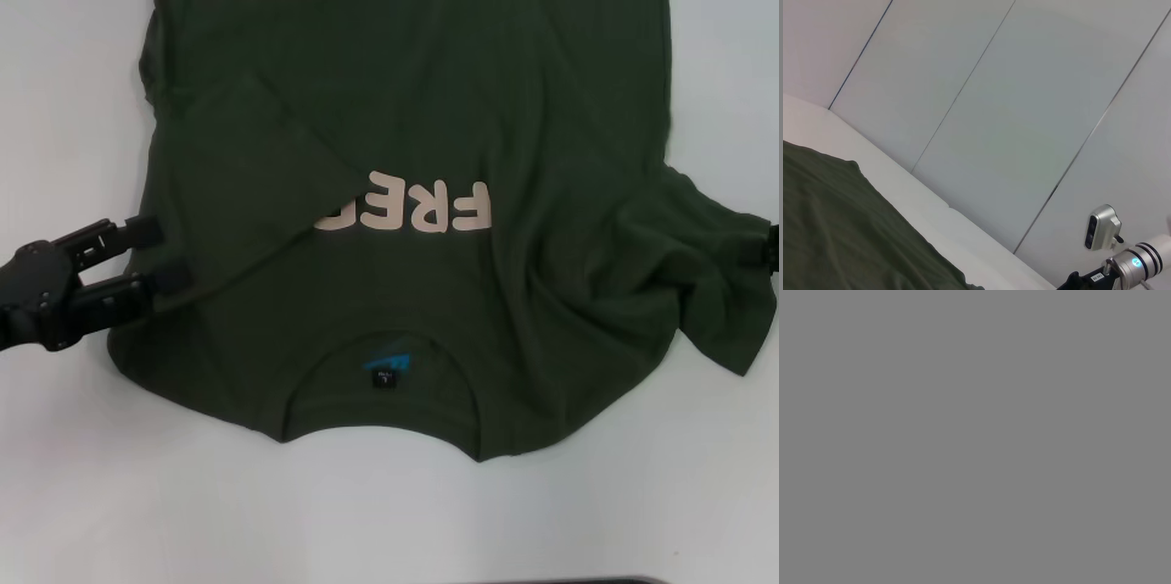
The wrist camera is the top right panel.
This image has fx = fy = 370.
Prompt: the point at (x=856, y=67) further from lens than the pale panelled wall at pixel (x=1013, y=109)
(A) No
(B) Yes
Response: B

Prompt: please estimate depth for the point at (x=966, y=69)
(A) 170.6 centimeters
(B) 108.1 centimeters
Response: B

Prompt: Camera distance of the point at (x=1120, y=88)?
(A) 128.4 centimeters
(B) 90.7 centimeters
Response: B

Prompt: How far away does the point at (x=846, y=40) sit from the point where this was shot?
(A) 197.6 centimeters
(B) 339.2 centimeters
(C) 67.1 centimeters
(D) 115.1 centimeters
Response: D

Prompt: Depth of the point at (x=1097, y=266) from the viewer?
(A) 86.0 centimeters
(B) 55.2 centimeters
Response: A

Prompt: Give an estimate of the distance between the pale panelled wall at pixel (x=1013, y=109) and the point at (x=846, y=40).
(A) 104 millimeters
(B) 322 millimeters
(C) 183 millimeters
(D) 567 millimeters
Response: D

